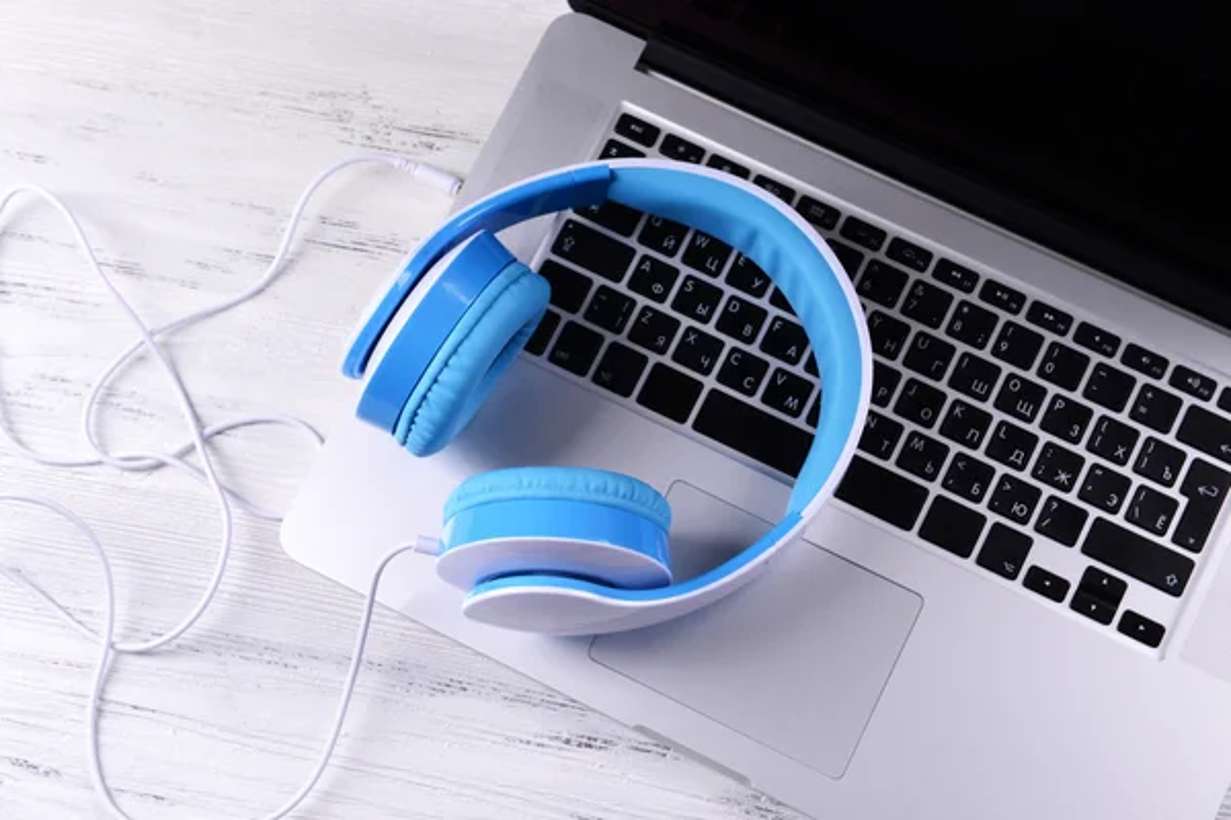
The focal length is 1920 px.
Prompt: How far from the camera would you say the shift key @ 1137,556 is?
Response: approx. 28.3 in

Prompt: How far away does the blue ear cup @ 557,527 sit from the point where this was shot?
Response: approx. 25.8 in

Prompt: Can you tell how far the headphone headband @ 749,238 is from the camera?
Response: approx. 27.9 in

